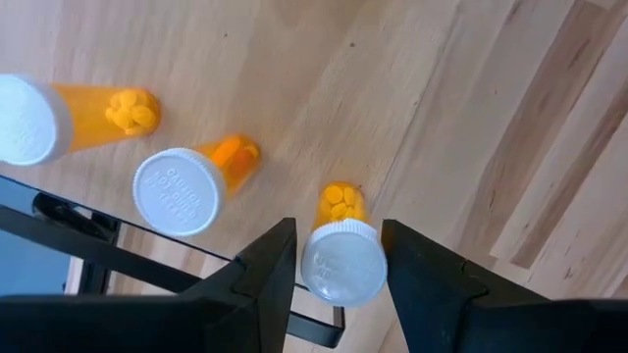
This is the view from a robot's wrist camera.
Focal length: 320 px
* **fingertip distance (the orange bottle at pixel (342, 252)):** 0.02 m
